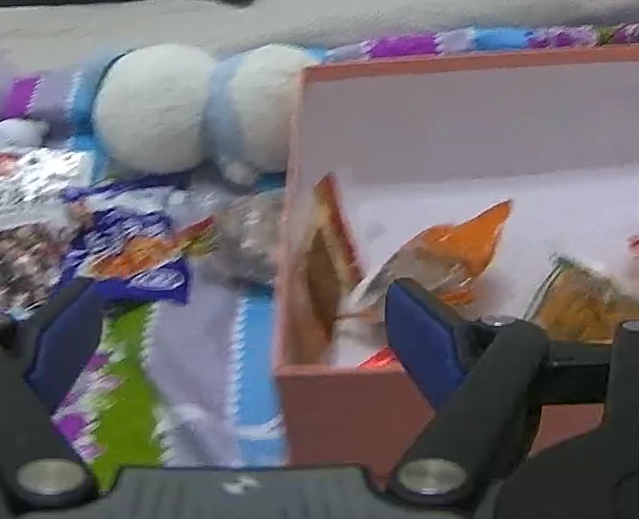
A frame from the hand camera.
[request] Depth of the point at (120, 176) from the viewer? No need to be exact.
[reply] Somewhere near 0.60 m.
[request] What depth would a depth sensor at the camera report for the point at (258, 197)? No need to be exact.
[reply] The camera is 0.50 m from the point at (258, 197).
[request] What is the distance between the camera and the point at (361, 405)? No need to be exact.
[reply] It's about 0.27 m away.
